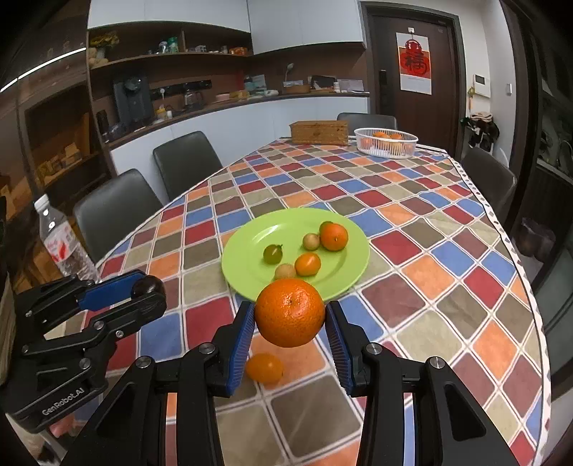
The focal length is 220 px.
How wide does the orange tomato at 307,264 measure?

3.4 centimetres.

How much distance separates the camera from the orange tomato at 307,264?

28.4 centimetres.

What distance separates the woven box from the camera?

84.6 centimetres.

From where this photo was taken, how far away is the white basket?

71.2 centimetres.

